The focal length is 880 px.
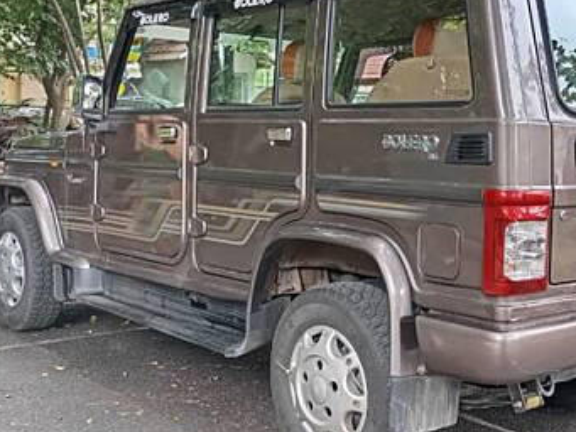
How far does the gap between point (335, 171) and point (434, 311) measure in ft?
2.54

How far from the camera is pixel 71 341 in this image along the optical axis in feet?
19.5

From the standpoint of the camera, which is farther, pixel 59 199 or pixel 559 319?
pixel 59 199

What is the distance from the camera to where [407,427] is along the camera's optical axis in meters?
3.26

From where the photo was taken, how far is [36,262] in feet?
19.4

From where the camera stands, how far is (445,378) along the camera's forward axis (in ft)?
10.9

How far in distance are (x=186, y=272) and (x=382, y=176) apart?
1.51 meters

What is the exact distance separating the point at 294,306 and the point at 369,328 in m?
0.50

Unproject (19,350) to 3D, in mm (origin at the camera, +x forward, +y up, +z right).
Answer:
(5757, -834, -1664)

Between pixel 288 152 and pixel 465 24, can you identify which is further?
pixel 288 152

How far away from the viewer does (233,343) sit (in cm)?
432

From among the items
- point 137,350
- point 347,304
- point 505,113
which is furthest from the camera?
point 137,350

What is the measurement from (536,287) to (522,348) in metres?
0.23

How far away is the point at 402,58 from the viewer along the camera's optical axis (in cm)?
353

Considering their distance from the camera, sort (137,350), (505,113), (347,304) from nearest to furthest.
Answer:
(505,113) < (347,304) < (137,350)

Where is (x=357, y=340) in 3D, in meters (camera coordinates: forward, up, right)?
(3.46, -0.49, 0.27)

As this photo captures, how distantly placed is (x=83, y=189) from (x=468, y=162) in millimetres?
3028

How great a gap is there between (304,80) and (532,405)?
5.50 feet

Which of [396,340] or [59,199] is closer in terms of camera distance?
[396,340]

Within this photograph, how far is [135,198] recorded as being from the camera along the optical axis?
4.96 m

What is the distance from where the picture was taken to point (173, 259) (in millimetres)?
4663

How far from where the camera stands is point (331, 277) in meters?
4.01

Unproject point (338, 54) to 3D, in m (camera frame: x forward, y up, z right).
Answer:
(3.75, 0.69, 0.22)
